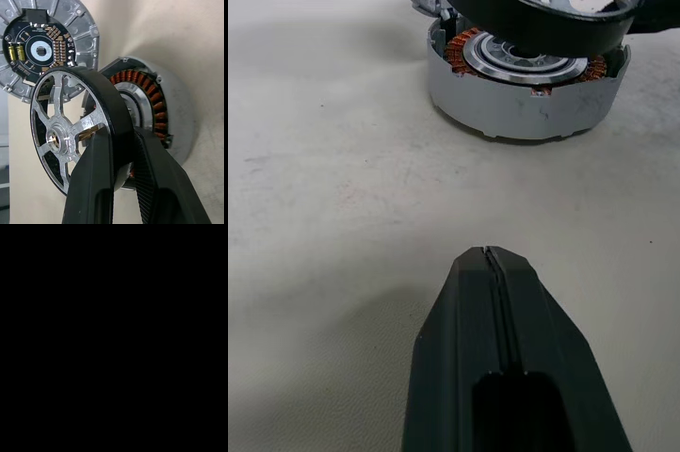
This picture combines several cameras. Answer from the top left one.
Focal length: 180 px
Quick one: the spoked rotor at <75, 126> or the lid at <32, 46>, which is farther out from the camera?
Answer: The lid
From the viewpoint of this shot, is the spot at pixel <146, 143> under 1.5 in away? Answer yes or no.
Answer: No
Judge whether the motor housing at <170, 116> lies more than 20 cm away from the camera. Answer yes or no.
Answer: No
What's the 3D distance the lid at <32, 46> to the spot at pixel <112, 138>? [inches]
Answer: 4.0 in
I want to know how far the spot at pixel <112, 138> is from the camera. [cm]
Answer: 7.9 cm
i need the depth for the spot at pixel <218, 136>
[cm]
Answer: 10.5 cm
